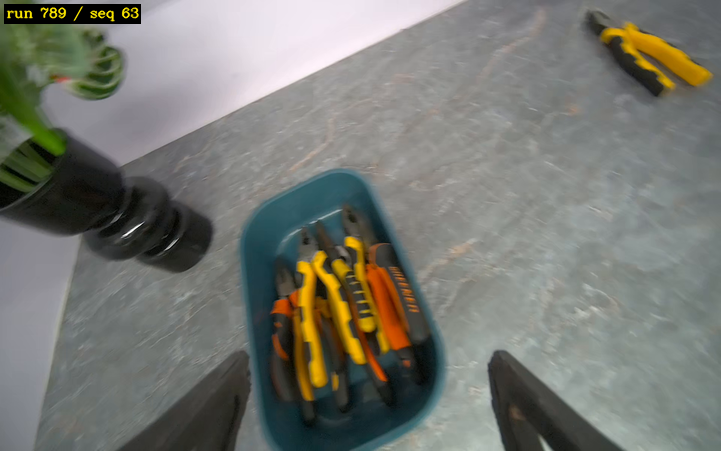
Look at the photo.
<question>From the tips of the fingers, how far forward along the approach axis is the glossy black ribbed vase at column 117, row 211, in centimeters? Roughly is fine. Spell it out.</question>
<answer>nineteen centimetres</answer>
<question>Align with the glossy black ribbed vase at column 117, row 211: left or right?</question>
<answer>left</answer>
